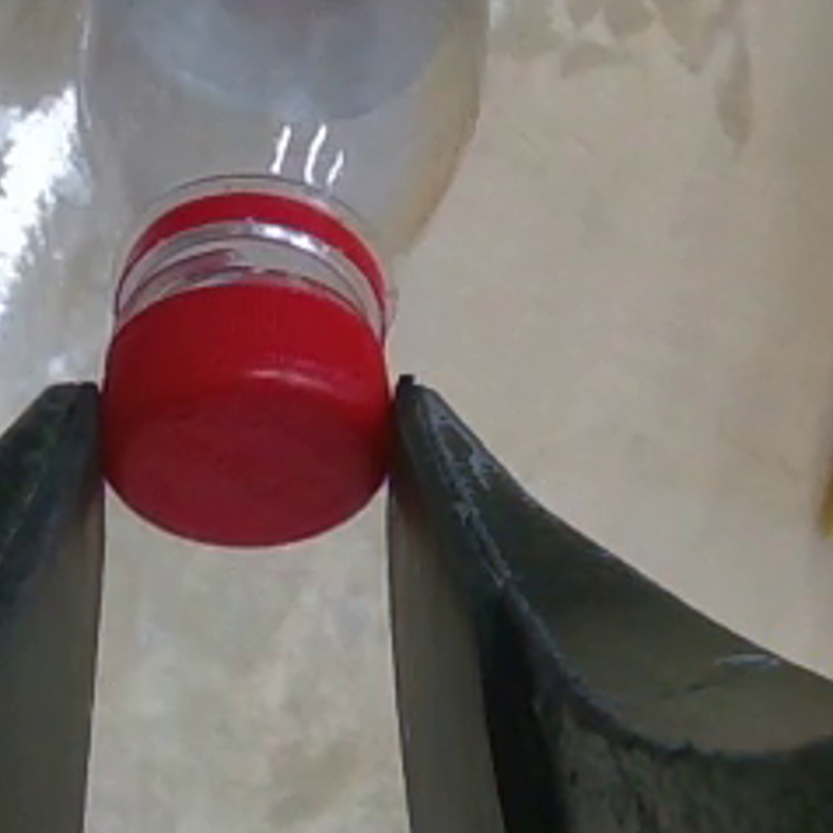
### Before the grasp: does the red cap fit within a 1.7 cm grip aperture?
no

### Identify the one closer to the camera: the bottle or the red cap.
the red cap

